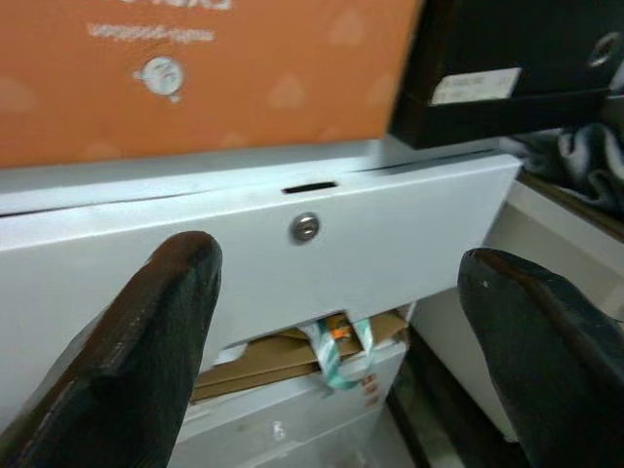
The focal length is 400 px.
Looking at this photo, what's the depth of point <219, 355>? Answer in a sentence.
Point <219, 355> sits about 0.339 m away.
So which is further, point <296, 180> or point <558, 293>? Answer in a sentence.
My answer is point <296, 180>.
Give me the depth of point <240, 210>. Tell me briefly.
Approximately 0.238 m.
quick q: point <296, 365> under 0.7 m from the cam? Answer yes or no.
Yes.
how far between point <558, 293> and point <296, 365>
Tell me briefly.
roughly 0.372 m
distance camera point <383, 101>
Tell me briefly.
About 0.251 m from the camera.
